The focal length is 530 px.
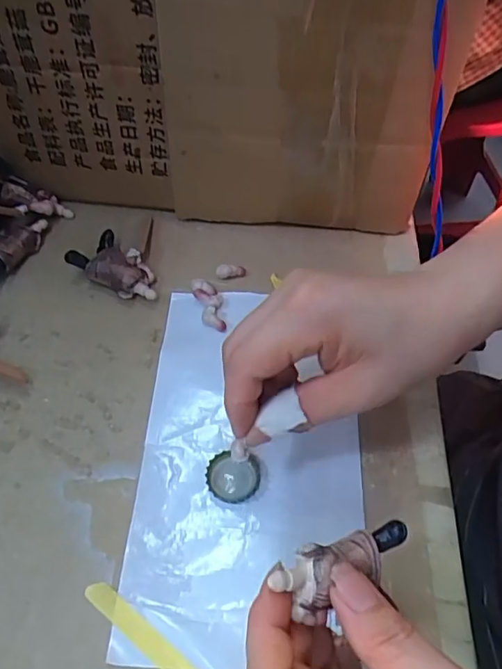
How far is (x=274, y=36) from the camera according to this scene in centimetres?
29.1

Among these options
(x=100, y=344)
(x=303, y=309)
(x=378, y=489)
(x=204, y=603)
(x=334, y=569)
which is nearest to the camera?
(x=334, y=569)

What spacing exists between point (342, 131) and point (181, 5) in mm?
121

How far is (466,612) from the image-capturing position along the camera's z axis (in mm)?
256

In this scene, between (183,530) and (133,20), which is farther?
(133,20)

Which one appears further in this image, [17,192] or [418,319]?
[17,192]

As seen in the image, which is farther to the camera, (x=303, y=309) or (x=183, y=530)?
(x=183, y=530)

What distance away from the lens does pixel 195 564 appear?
260 millimetres

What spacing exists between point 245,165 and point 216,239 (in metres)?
0.060

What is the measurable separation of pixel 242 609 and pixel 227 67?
28.5cm

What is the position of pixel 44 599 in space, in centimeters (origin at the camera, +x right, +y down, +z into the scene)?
(-9.7, 12.4, 24.9)

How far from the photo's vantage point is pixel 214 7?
0.916 feet

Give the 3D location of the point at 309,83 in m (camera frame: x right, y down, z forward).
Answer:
(0.035, -0.149, 0.314)

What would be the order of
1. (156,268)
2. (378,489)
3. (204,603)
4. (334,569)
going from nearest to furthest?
1. (334,569)
2. (204,603)
3. (378,489)
4. (156,268)

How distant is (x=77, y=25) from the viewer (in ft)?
0.993

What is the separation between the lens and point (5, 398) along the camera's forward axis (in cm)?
31.0

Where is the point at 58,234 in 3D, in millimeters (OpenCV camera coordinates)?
(-143, -74, 393)

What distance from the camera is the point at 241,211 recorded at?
39.4 centimetres

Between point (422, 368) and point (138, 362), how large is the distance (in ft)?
0.565

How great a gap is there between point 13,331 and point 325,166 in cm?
23.3

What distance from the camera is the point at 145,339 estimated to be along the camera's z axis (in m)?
0.338

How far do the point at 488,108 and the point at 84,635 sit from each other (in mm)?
1088

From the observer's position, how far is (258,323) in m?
0.242
